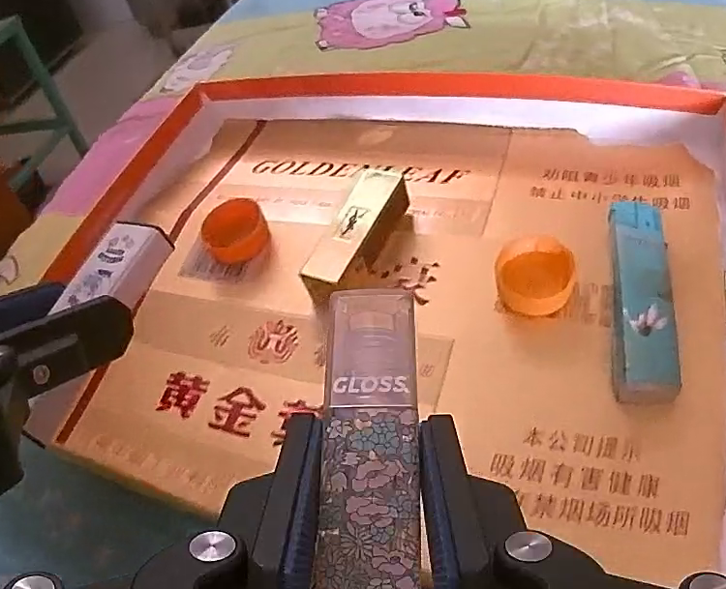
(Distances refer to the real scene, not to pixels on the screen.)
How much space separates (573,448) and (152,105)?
36.4 centimetres

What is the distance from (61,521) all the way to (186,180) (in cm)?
19.5

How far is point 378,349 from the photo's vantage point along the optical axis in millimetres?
130

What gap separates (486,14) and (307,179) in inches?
8.15

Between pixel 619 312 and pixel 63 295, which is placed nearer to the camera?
pixel 63 295

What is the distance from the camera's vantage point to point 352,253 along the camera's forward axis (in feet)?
0.751

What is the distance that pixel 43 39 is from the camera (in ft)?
7.488

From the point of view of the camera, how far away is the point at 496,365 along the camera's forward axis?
8.15 inches

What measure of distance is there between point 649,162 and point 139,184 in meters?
0.259

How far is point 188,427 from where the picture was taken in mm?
221

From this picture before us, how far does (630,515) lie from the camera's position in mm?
163

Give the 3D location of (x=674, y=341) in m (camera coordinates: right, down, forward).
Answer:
(0.105, 0.017, 0.183)

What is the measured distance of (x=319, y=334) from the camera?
0.765 ft

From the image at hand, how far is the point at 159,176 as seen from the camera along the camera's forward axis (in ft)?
1.036

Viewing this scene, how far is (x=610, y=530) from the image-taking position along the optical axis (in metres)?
0.162

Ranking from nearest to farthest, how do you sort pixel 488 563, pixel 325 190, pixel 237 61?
pixel 488 563
pixel 325 190
pixel 237 61

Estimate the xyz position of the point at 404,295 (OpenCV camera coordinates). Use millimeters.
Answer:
(10, 0, 139)

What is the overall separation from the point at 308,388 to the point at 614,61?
267 mm

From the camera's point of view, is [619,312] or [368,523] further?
[619,312]

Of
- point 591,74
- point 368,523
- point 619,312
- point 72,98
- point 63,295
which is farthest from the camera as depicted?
point 72,98

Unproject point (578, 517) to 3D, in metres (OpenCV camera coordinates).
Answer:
(0.066, 0.070, 0.168)

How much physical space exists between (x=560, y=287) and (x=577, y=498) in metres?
0.077
